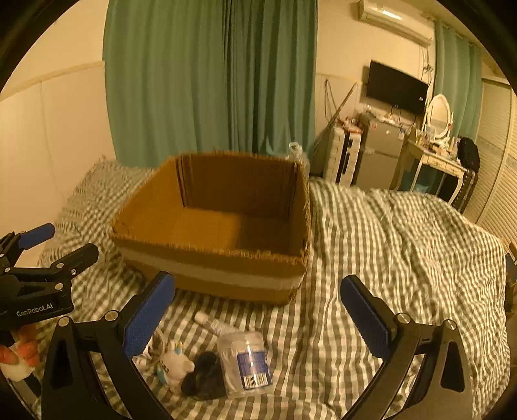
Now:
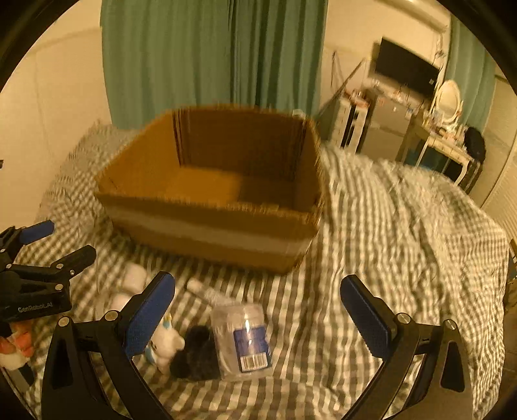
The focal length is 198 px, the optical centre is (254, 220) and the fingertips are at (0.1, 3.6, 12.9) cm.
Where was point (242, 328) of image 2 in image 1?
[244, 352]
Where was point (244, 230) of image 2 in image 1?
[243, 271]
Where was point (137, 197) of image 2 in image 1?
[149, 242]
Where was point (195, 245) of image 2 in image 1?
[200, 283]
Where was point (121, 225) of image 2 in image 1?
[134, 264]
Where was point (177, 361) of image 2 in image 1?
[187, 382]
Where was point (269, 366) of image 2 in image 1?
[269, 384]
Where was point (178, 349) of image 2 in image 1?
[188, 371]
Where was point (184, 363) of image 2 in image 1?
[194, 384]
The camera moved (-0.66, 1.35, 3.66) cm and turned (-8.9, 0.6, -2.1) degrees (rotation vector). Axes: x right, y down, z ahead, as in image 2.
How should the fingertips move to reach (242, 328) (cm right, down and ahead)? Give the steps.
Match in image 1: (244, 352)
Lens distortion: too large to triangulate
Depth ≈ 16.7 cm
Right of the camera ≈ -1.2 cm
Down from the camera ≈ 10.2 cm
From the fingertips = (right, down, depth) - fingertips = (-1.2, 10.2, 16.7) - (0.1, 3.6, 12.9) = (-1.3, 6.6, 3.8) cm
If I closed now, would that point be between the fingertips? no
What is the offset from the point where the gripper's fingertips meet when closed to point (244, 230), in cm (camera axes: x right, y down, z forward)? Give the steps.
Match in image 1: (243, 271)
Lens distortion: small
Without the rotation = (243, 271) rotated by (8.9, -0.6, 2.1) degrees = (240, 239)
Parallax in y = 239 - 230 = 9 px, too small to triangulate
Depth ≈ 19.7 cm
Right of the camera = (x - centre x) × depth / focal length = (244 - 254) × 19.7 / 198 = -1.0 cm
Down from the camera = (y - centre y) × depth / focal length = (230 - 220) × 19.7 / 198 = 1.0 cm
From the fingertips = (right, down, depth) - fingertips = (-1.0, 1.0, 19.7) - (0.1, 3.6, 12.9) = (-1.1, -2.6, 6.8) cm
If I closed now, would that point be between the fingertips? no
